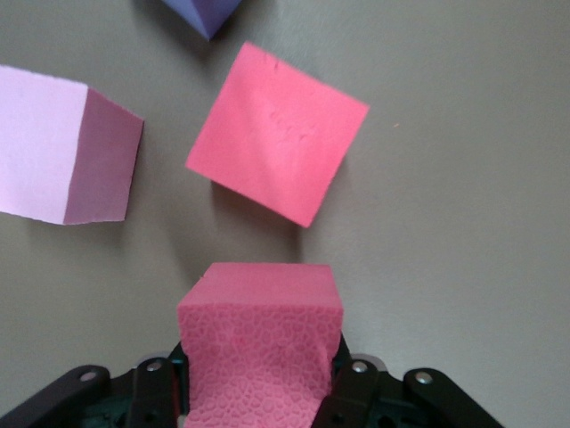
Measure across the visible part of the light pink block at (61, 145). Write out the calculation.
Actual span: about 6.2 cm
Edge pixels: (47, 222), (74, 81)
Apparent span = sqrt((74 - 47)^2 + (222 - 81)^2) = 144 px
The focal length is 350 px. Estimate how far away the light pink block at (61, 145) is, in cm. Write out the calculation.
Distance from the camera = focal length * actual span / apparent span = 350 * 6.2 / 144 = 15.1 cm
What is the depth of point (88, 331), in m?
0.21
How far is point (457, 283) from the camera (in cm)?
21.8
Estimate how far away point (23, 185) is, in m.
0.15
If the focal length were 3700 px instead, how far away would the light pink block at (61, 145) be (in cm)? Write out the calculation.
Distance from the camera = focal length * actual span / apparent span = 3700 * 6.2 / 144 = 159.3 cm
